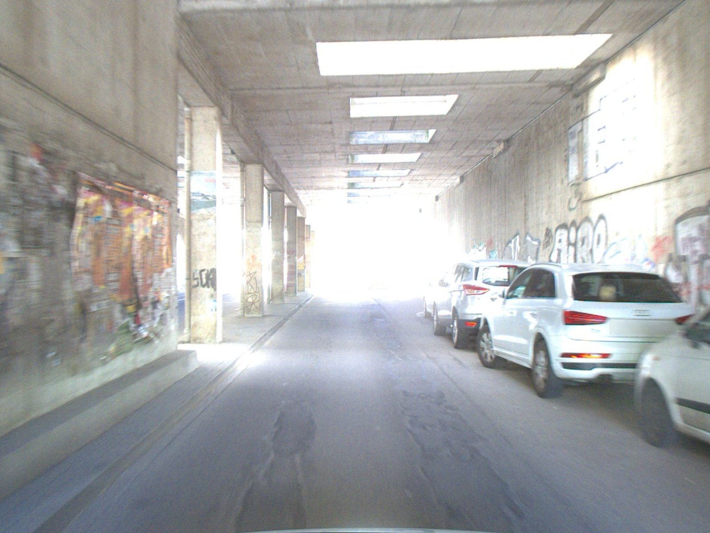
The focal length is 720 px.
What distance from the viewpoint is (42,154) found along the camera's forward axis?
5346mm

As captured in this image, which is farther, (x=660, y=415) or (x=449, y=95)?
(x=449, y=95)

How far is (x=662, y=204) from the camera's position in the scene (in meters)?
11.0

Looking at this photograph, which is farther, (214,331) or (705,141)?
(214,331)

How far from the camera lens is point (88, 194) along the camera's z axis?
626 centimetres

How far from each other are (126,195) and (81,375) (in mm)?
1990

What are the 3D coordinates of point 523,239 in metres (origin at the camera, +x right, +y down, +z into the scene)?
(4.57, -0.71, 19.52)

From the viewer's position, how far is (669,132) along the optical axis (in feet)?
35.4

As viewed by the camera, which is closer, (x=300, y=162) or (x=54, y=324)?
(x=54, y=324)

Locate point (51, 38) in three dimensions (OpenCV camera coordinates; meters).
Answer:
(-2.34, -1.67, 5.46)

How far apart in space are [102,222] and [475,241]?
2109 cm

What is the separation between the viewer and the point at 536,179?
59.6ft

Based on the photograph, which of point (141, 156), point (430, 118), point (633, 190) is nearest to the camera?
point (141, 156)

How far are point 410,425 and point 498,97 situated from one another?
1017cm

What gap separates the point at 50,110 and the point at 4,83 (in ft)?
2.55

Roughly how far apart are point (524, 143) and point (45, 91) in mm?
15704

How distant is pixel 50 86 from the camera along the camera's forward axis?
18.1 ft

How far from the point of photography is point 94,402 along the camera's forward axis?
6001 mm

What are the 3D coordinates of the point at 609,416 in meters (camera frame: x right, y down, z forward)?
(2.69, 1.51, 7.62)

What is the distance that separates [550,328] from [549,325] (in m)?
0.10

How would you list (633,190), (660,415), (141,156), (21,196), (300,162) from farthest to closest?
(300,162), (633,190), (141,156), (660,415), (21,196)

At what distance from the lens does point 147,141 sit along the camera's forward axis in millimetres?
8239

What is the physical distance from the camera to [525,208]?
19.3 meters
